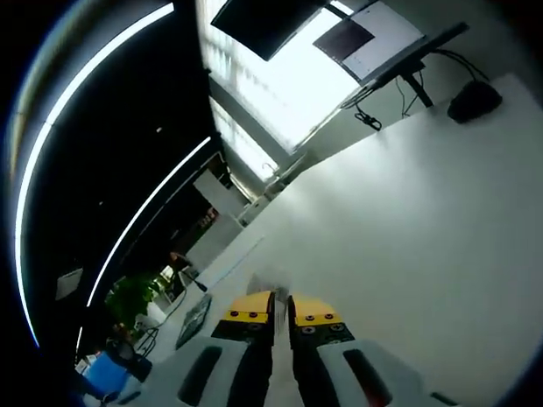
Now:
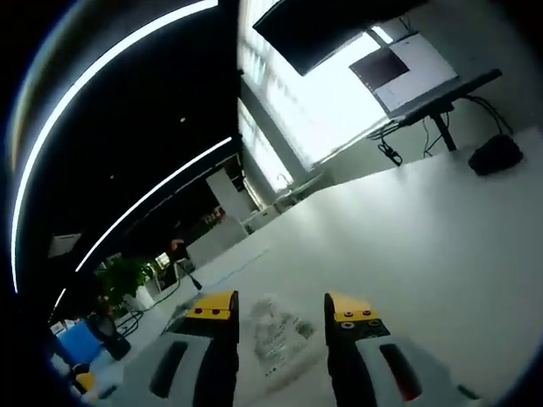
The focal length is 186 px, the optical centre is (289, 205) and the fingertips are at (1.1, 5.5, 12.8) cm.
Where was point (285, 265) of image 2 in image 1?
[283, 248]
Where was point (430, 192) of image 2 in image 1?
[414, 152]
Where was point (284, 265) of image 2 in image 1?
[281, 248]
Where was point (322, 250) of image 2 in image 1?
[314, 229]
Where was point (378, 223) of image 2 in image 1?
[367, 188]
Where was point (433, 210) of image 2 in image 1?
[420, 171]
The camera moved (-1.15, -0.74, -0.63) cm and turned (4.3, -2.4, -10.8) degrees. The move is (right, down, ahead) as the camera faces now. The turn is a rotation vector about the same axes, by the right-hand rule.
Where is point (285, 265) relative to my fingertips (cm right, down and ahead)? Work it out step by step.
Same point in image 1: (283, 248)
Lens distortion: small
Corrected for the turn = (283, 248) rotated by (-4.3, 2.4, 10.8) degrees = (281, 262)
Disparity in x = 281 - 285 = -4 px, too small to triangulate
Depth by eye ≈ 33.1 cm
Right of the camera ≈ -0.7 cm
Down from the camera ≈ 11.1 cm
Offset = (right, down, depth) - fingertips = (-0.7, 11.1, 33.1) - (1.1, 5.5, 12.8) = (-1.8, 5.6, 20.3) cm
Would closing now pinch that exact spot? no
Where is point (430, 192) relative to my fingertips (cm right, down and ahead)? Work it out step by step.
Same point in image 1: (414, 152)
Lens distortion: too large to triangulate
Depth by eye ≈ 22.9 cm
Right of the camera ≈ 21.9 cm
Down from the camera ≈ -2.1 cm
Offset = (right, down, depth) - fingertips = (21.9, -2.1, 22.9) - (1.1, 5.5, 12.8) = (20.8, -7.6, 10.1) cm
Would closing now pinch that exact spot? no
